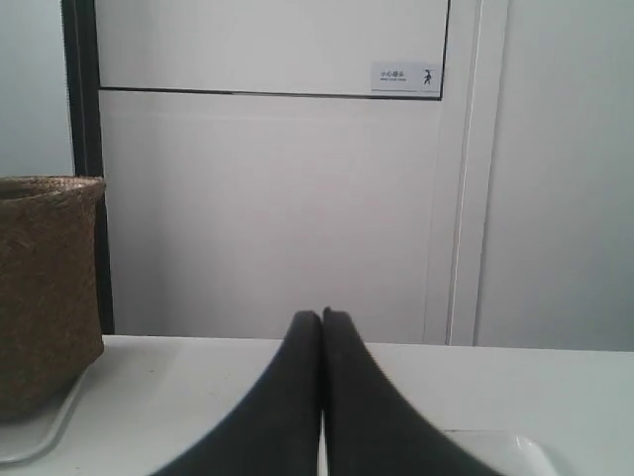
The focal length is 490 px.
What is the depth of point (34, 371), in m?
0.535
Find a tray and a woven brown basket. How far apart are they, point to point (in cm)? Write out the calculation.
Tray: at (510, 451), depth ≈ 50.2 cm
Woven brown basket: at (45, 288), depth ≈ 53.2 cm
Gap across the image ≈ 51.7 cm
Depth gap = 53.2 - 50.2 = 3.0 cm
Total distance = √(gap across the image² + depth gap²) = √(51.7² + 3.0²) = 51.8 cm
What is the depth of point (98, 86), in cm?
104.2
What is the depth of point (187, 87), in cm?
103.5
